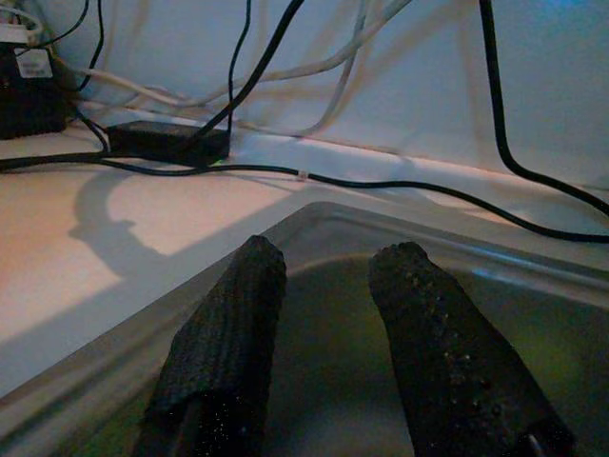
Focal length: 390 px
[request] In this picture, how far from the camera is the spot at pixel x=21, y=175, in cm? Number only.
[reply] 36.2
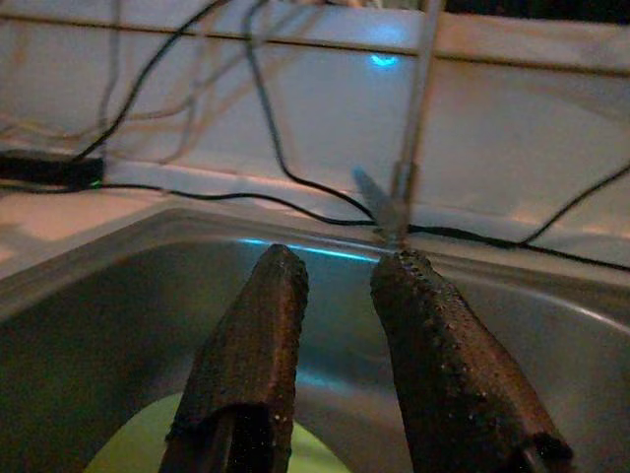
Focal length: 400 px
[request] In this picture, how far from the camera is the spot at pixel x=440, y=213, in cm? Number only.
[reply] 45.1
